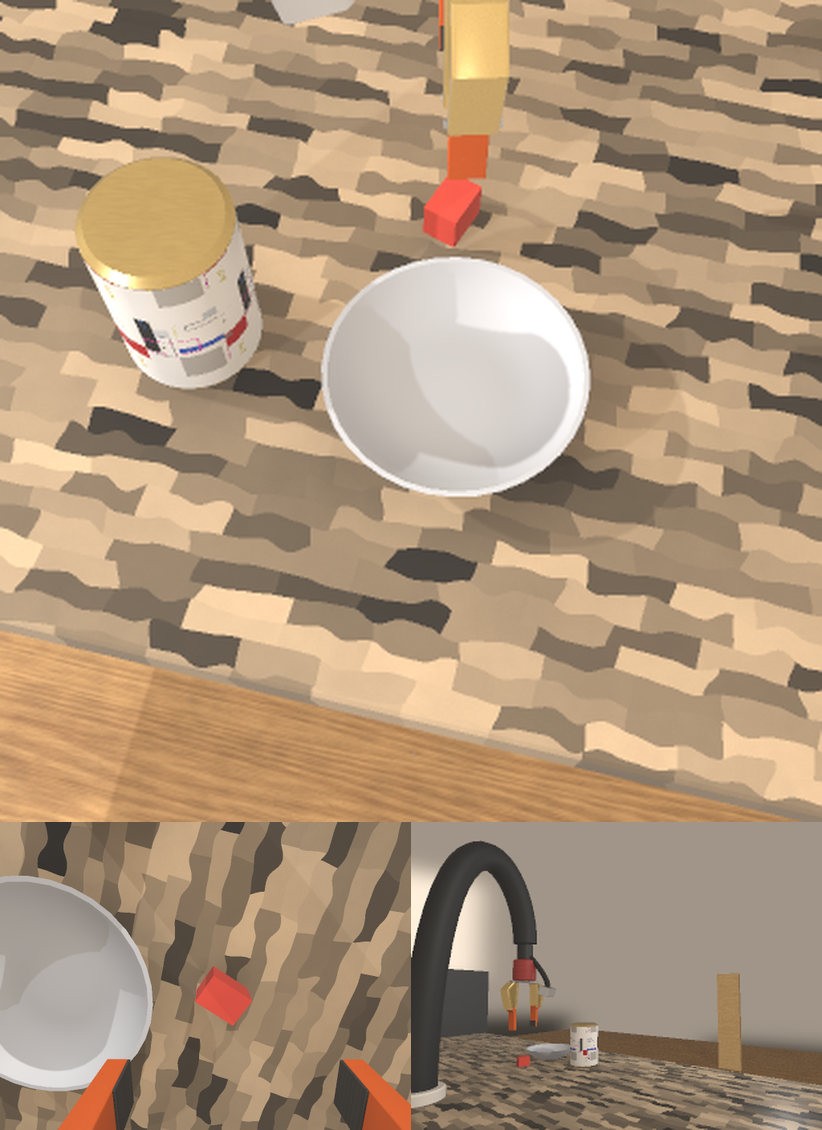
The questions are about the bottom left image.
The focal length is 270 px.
Prompt: Would you need to slide right to line up with the bowl?
Response: No.

Prompt: Determine how far the end effector tips are from the block. Round it. Tell me briefly.
Response: 3 inches from the fingertips.

Prompt: Give the depth of the bowl relative to the camera. Round it. Answer in a sentence.
Response: The bowl sits about 7 inches away.

